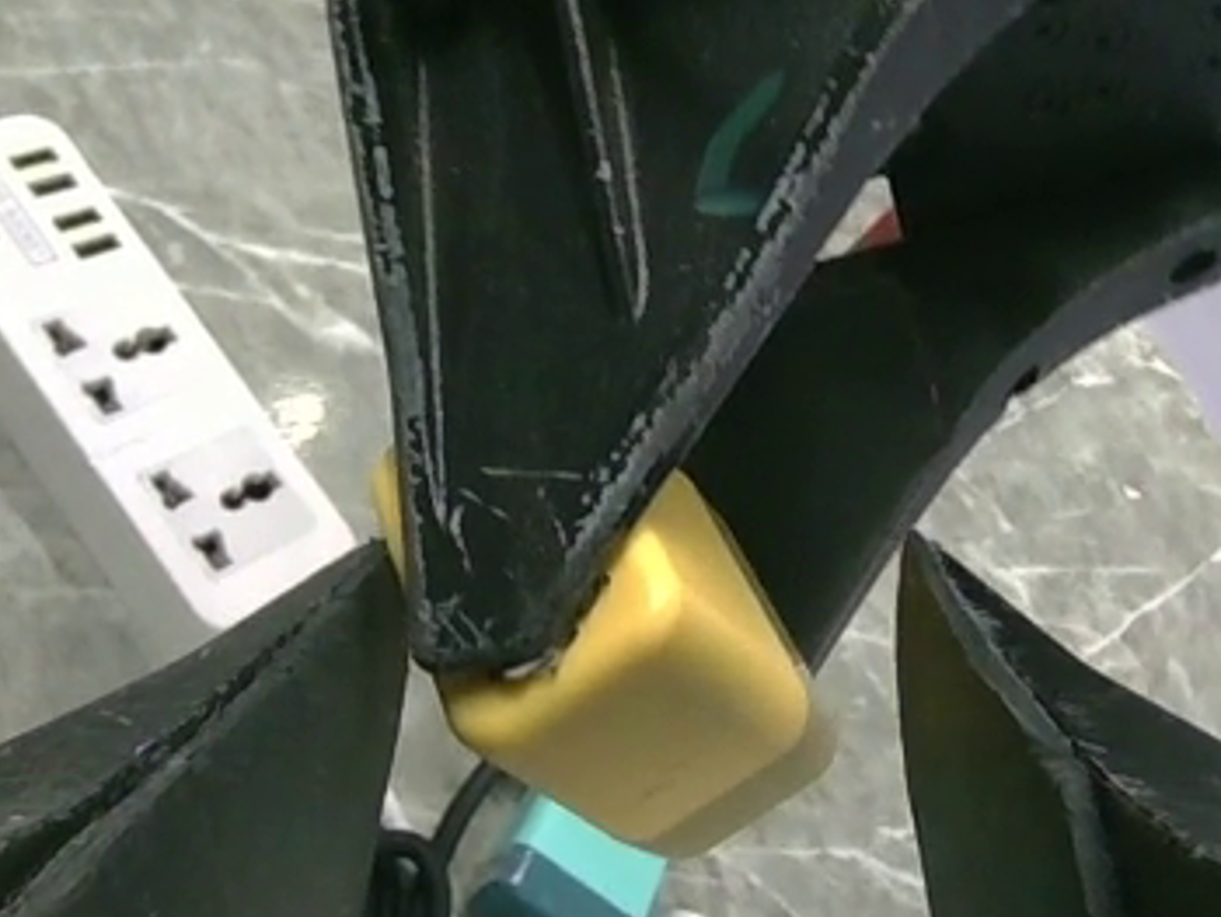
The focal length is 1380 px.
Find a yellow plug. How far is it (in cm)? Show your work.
Position in the image: (671, 726)
Edges: (549, 797), (767, 606)
Size in the image = sqrt((767 - 549)^2 + (797 - 606)^2) = 290 px
Real size ≈ 2.9 cm
Distance from the camera = focal length * real size / size in the image = 1380 * 2.9 / 290 = 13.8 cm
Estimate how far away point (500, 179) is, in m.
0.14
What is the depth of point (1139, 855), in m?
0.07
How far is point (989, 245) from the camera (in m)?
0.20
